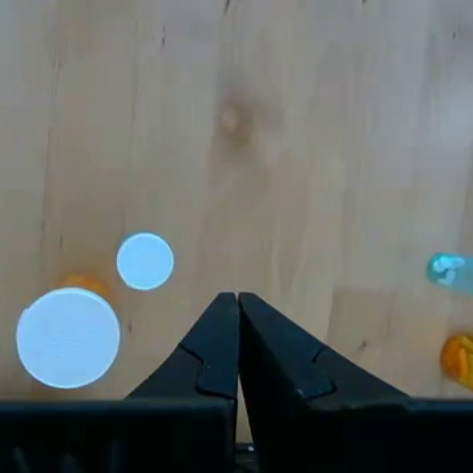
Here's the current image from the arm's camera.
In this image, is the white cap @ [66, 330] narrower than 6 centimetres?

yes

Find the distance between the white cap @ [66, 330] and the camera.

19.1 centimetres

